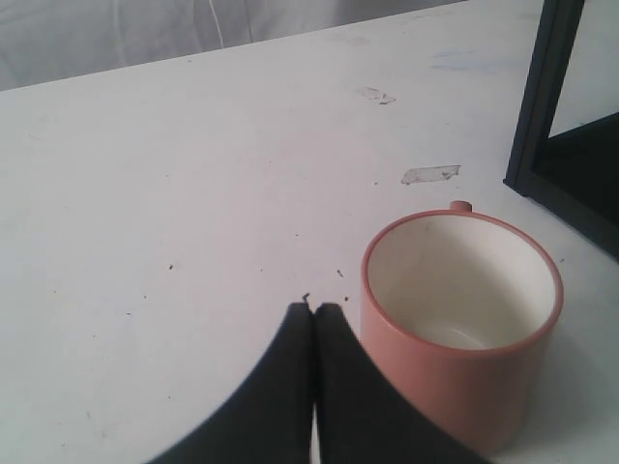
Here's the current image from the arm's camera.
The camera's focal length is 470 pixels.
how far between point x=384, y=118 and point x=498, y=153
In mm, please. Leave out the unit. 121
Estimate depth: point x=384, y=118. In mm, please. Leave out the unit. 493
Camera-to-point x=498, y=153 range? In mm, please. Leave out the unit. 426
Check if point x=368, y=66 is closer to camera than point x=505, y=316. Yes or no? No.
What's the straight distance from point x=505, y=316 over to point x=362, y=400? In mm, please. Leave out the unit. 195
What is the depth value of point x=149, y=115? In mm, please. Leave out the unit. 546
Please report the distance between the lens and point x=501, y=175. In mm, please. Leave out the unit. 399
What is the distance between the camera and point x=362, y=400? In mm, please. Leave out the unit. 74
